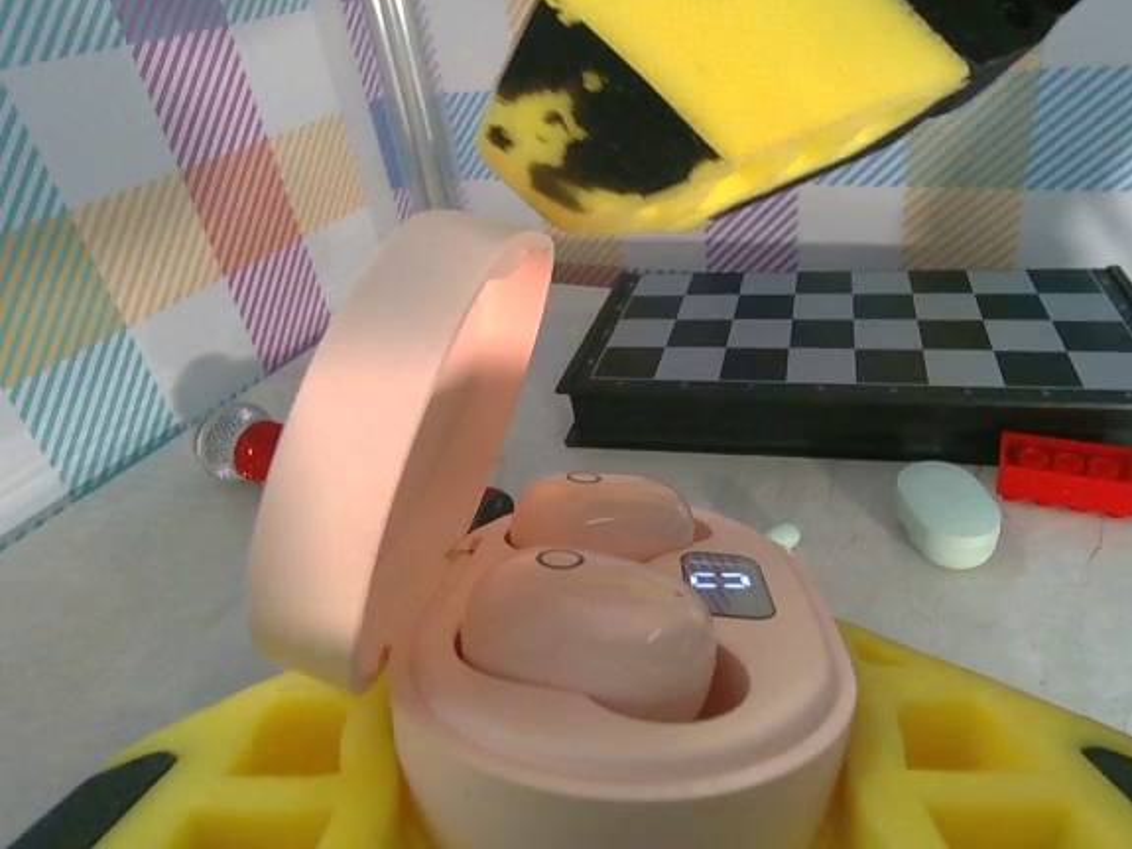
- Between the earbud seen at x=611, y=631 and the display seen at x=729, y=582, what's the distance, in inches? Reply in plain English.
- About 0.9 inches apart.
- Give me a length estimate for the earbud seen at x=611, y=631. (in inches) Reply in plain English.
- I make the earbud seen at x=611, y=631 about 0.8 inches.
